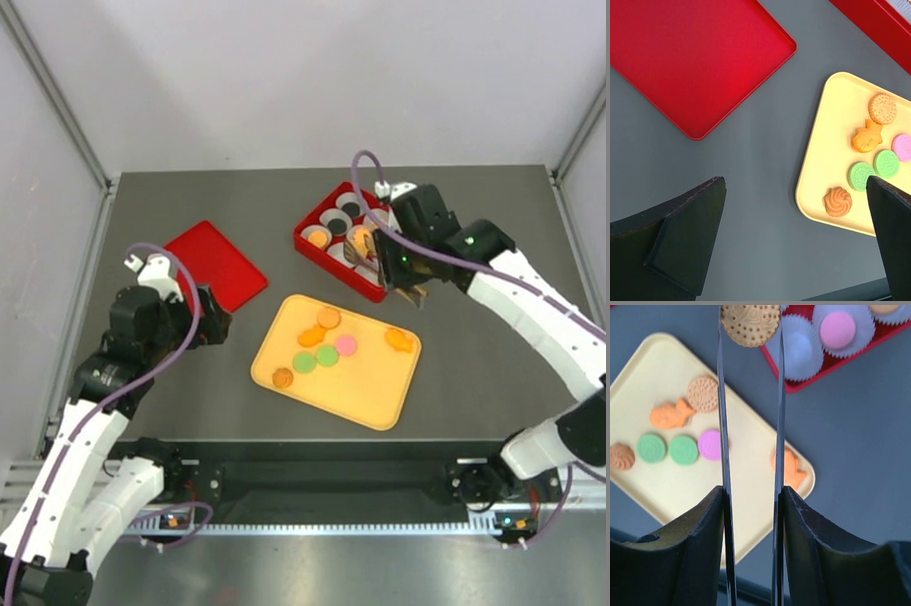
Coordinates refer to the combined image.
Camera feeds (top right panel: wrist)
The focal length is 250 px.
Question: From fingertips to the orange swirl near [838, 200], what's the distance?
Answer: 20.5 centimeters

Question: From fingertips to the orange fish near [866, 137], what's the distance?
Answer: 23.6 centimeters

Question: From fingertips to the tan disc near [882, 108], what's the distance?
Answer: 28.0 centimeters

